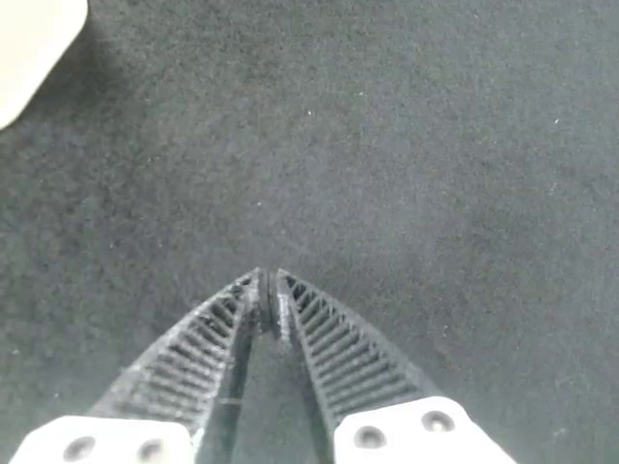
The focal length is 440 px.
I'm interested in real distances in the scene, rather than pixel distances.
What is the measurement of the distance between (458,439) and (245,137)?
0.125 meters

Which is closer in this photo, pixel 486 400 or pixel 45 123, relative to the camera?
pixel 45 123

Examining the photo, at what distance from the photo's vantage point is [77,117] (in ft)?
0.498

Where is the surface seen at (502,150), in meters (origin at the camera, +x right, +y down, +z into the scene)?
(0.090, -0.034, 0.199)

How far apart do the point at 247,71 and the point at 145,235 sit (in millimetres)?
73

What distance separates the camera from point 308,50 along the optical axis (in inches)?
7.02

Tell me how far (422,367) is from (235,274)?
0.274 feet

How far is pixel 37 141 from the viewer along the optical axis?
14.8 cm

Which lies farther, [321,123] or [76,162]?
[321,123]

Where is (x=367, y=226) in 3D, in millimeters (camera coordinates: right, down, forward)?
(25, 0, 176)

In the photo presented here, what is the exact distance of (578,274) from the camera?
202 millimetres

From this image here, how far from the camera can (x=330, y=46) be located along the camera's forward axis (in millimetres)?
181

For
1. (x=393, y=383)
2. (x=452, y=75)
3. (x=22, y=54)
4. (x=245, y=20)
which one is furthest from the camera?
(x=452, y=75)

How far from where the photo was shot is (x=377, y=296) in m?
0.174

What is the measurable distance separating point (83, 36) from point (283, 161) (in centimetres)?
8.3

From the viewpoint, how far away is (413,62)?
0.627 ft

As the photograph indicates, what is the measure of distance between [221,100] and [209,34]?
2.6cm

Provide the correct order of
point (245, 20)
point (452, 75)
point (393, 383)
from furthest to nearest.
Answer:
point (452, 75), point (245, 20), point (393, 383)

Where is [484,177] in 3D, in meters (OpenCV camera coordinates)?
(0.080, -0.021, 0.195)

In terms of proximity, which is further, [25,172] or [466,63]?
[466,63]

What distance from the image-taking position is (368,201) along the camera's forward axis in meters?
0.178

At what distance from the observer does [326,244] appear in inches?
6.71
